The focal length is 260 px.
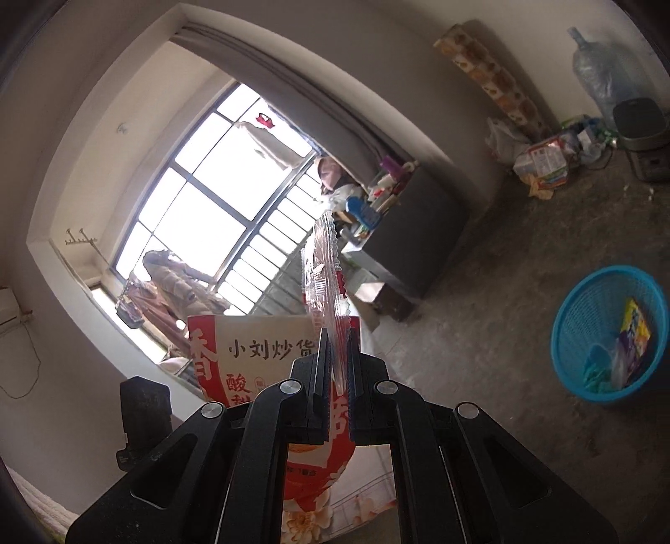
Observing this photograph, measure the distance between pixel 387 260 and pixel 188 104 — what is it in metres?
2.949

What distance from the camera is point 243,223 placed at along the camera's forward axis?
243.9 centimetres

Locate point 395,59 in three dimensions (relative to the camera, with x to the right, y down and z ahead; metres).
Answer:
(0.275, -1.124, 0.963)

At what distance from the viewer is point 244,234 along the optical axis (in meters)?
2.415

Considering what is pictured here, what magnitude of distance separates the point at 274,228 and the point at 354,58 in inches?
69.27

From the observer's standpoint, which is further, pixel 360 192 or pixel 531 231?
pixel 360 192

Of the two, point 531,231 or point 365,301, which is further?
point 365,301

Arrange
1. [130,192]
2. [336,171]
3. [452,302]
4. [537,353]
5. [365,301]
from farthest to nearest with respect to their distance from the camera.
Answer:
[130,192]
[336,171]
[365,301]
[452,302]
[537,353]

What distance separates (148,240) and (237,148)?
4.632 feet

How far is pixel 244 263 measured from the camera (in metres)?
2.422

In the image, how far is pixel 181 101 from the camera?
2.014 meters

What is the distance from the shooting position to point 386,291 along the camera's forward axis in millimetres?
1247

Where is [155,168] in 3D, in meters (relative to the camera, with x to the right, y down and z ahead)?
(-2.170, -1.248, 2.196)

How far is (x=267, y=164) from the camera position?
7.763 feet

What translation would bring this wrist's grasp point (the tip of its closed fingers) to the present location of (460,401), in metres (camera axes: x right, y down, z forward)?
(0.357, 0.345, 0.528)

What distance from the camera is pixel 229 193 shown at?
239.4 centimetres

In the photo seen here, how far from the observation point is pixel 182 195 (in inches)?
89.34

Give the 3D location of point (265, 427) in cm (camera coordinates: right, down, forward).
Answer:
(-2.2, 4.3, 6.1)

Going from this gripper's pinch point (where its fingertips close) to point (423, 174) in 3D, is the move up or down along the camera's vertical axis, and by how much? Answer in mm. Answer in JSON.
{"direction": "up", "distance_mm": 556}

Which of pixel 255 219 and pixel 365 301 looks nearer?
pixel 365 301

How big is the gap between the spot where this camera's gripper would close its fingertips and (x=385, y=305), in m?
1.149

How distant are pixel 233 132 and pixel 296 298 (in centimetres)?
194.3

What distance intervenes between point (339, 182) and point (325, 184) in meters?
0.120

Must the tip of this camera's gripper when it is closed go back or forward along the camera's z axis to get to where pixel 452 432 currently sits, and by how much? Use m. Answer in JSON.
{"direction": "back", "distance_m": 0.064}

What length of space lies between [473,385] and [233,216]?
249.0 centimetres

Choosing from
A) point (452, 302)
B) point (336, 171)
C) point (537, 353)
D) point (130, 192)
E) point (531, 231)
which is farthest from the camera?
point (130, 192)

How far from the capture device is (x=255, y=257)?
2.431 meters
